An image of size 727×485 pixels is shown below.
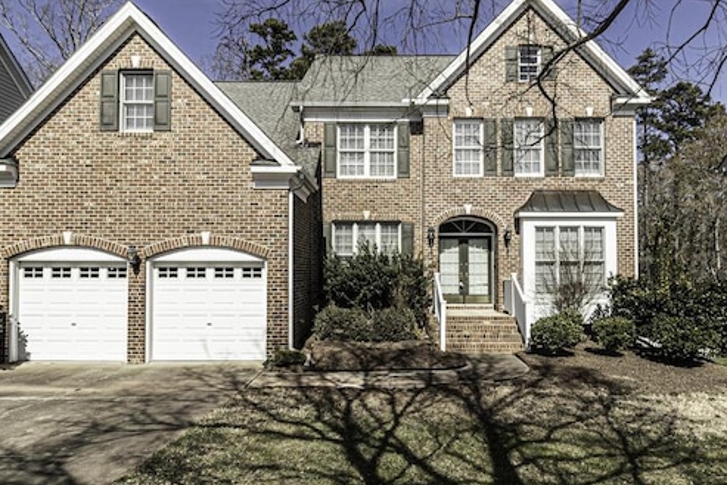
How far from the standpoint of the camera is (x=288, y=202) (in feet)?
36.0

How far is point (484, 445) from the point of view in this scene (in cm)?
579

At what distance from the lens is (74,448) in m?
5.75

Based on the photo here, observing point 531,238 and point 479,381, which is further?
point 531,238

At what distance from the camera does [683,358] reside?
1037 centimetres

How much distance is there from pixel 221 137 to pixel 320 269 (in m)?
4.91

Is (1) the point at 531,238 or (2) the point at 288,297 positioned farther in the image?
(1) the point at 531,238

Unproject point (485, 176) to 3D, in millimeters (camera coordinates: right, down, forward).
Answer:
(3673, -1978, 14500)

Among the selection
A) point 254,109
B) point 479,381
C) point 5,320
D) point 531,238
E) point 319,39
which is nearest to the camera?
point 319,39

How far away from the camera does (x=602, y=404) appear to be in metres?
7.55

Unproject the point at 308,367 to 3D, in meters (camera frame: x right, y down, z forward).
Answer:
(-1.14, 2.63, 9.96)

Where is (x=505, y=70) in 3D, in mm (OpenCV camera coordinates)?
(4253, -5166, 14669)

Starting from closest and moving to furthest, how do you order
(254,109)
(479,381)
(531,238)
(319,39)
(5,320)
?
(319,39) → (479,381) → (5,320) → (531,238) → (254,109)

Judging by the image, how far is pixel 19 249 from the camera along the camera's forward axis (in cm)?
1085

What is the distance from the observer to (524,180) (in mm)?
14458

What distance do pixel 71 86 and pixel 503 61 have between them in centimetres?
1148

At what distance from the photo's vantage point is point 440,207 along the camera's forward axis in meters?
14.5

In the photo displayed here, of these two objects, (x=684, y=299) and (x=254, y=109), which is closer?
(x=684, y=299)

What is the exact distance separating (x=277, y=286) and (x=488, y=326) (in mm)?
5306

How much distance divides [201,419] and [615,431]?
18.9 feet

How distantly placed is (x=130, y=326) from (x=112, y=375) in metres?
1.39

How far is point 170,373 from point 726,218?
29183 millimetres

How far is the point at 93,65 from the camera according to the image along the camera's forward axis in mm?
11170
